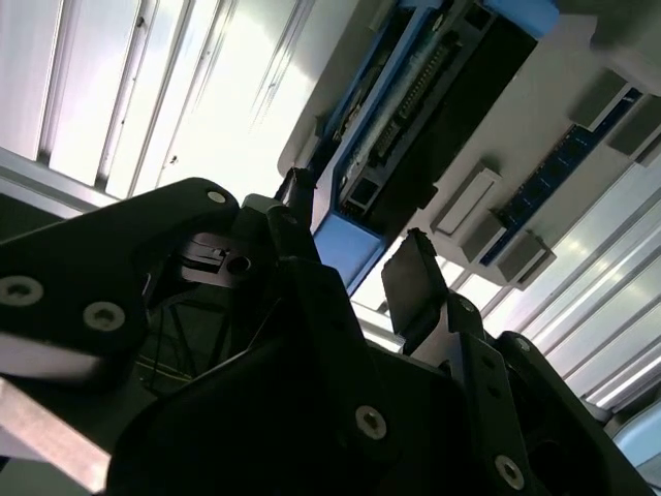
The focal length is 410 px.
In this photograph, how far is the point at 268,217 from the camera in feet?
0.369

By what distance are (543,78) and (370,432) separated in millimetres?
258

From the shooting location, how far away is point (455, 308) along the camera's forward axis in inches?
4.59

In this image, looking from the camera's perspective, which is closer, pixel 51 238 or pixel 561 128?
pixel 51 238

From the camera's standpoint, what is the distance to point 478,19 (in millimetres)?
101

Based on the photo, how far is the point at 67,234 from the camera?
73 mm

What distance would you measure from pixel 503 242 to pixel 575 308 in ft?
0.427

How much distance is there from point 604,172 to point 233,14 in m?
0.263

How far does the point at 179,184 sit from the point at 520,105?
231 mm

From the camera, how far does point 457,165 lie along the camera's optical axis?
27.4 centimetres

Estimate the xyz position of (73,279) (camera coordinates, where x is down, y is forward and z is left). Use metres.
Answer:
(0.005, 0.065, 0.041)

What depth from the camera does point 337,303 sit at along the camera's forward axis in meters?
0.085

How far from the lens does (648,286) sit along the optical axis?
336mm

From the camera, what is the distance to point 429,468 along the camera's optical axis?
69mm

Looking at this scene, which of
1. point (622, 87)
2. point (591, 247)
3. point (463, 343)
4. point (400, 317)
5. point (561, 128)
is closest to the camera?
point (463, 343)

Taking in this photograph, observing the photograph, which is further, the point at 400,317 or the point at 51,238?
the point at 400,317

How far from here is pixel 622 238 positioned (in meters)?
0.313

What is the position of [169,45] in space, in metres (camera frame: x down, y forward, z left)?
(-0.121, 0.245, 0.096)

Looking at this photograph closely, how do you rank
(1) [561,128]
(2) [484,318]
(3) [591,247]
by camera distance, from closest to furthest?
(1) [561,128] < (3) [591,247] < (2) [484,318]

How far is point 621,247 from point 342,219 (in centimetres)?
29.5

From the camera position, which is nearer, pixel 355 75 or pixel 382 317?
pixel 355 75

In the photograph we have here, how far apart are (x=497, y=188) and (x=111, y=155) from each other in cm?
26.5

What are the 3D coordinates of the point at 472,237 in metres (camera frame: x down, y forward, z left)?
(-0.007, 0.299, -0.105)
